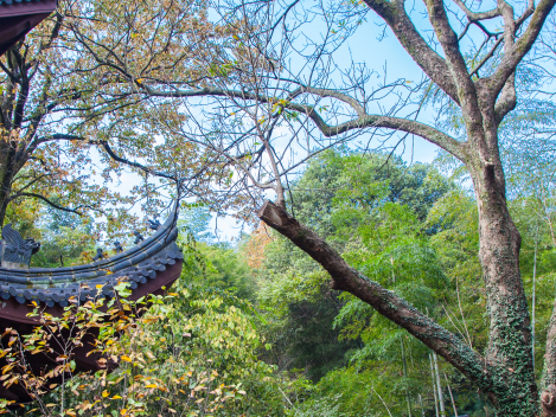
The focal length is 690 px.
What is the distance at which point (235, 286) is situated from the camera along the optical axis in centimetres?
1553

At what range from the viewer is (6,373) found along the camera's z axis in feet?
15.8

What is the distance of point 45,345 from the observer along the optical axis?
4.55 m

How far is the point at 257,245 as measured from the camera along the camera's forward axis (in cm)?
2138

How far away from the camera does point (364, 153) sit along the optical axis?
26.4 ft

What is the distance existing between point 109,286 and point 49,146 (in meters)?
6.75

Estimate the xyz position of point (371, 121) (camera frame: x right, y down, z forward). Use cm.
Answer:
(99, -92, 750)

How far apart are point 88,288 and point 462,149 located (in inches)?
164

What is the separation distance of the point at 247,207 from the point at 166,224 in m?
0.85

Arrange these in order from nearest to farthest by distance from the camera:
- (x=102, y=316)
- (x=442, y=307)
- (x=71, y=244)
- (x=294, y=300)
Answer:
(x=102, y=316), (x=442, y=307), (x=71, y=244), (x=294, y=300)

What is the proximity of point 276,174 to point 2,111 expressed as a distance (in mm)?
6425

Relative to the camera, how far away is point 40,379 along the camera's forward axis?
4.43m

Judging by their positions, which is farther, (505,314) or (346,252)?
(346,252)

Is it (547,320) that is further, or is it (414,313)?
(547,320)

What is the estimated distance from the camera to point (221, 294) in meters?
10.5

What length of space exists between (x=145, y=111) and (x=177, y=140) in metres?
1.06

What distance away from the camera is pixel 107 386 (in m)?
5.03

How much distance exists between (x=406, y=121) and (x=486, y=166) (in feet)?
3.56

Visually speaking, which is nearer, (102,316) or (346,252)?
(102,316)

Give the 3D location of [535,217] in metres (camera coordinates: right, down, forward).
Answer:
(4.80, 0.19, 13.25)

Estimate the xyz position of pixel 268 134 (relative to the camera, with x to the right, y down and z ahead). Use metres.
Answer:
(-0.10, -0.68, 6.41)

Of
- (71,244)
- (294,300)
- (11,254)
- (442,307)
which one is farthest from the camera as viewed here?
(294,300)

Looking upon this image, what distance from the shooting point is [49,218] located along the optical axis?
19.7m
